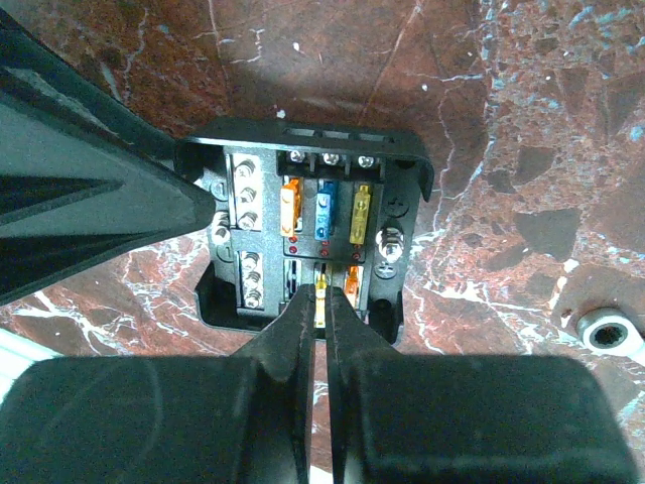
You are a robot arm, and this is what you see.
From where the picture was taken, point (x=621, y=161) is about 14.8 cm away.
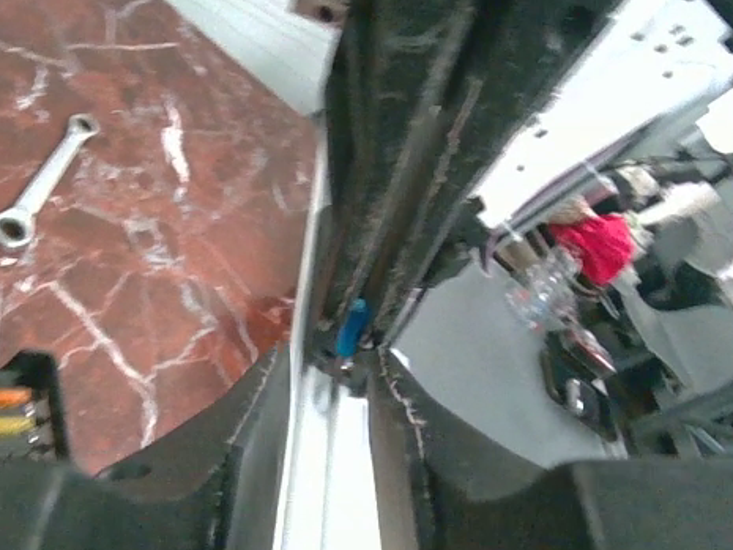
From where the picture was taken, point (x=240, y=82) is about 62.0 cm away.
